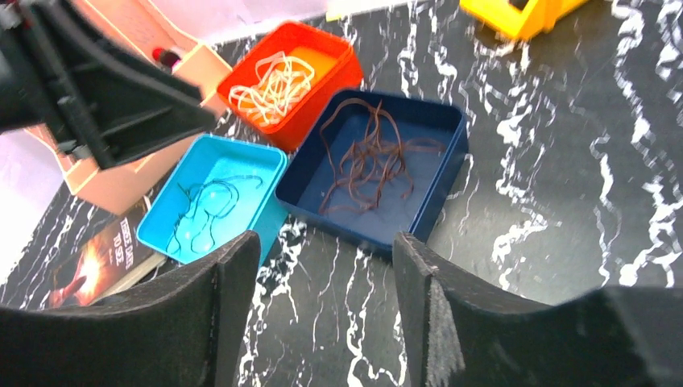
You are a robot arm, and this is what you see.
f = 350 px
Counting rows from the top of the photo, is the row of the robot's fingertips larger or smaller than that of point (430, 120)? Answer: larger
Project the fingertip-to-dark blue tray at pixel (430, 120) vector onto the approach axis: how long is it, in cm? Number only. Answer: 27.5
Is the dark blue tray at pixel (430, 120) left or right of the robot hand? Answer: right
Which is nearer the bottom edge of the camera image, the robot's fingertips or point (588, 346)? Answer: point (588, 346)
